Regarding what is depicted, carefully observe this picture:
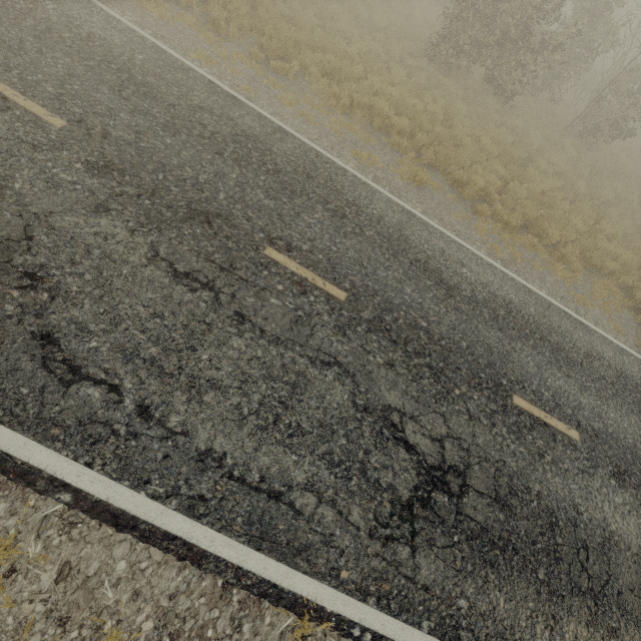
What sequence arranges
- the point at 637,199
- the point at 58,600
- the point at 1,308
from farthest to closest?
the point at 637,199, the point at 1,308, the point at 58,600

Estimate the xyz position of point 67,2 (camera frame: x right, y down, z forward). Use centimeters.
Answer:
(-503, -632, 637)

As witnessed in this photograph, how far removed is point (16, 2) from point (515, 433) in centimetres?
1152

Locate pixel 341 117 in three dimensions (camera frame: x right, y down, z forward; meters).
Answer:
(0.55, -5.46, 8.62)

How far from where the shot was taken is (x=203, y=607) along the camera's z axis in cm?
306

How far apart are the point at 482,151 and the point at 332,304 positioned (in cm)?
1000

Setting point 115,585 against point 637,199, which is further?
point 637,199

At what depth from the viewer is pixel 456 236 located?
781 centimetres

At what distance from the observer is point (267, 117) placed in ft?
23.5

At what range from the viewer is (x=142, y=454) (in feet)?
10.9

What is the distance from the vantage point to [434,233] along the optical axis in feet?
24.4

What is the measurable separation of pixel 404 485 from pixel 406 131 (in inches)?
367

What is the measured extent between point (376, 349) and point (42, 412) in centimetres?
411

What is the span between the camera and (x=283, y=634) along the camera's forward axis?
318 centimetres

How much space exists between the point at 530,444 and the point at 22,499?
665cm

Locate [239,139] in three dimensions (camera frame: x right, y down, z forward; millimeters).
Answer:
(-1585, -3554, 6301)

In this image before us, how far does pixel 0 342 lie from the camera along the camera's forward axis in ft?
10.9

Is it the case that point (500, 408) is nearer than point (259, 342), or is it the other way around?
point (259, 342)

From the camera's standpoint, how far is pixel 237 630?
3.08m

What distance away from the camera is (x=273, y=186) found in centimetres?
597

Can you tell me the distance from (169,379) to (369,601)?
3.30 metres

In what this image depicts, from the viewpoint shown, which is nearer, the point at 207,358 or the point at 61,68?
the point at 207,358

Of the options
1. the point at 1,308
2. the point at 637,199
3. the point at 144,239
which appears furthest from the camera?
the point at 637,199
